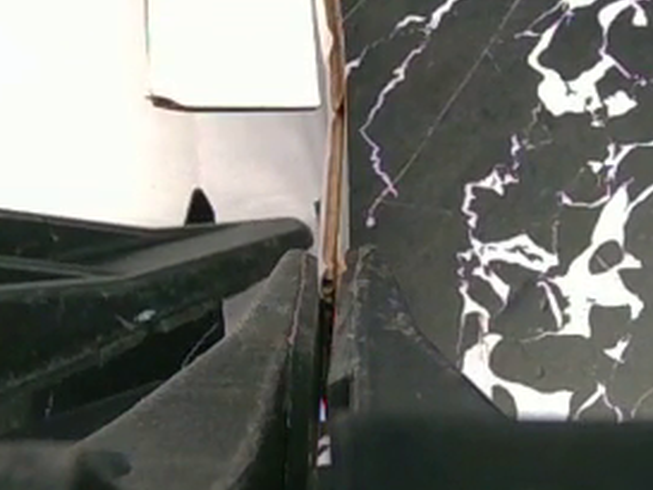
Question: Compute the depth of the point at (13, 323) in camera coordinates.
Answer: 0.14 m.

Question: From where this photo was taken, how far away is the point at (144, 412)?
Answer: 0.09 m.

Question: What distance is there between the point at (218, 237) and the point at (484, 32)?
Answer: 0.12 m.

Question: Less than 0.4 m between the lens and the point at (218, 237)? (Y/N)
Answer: Y.

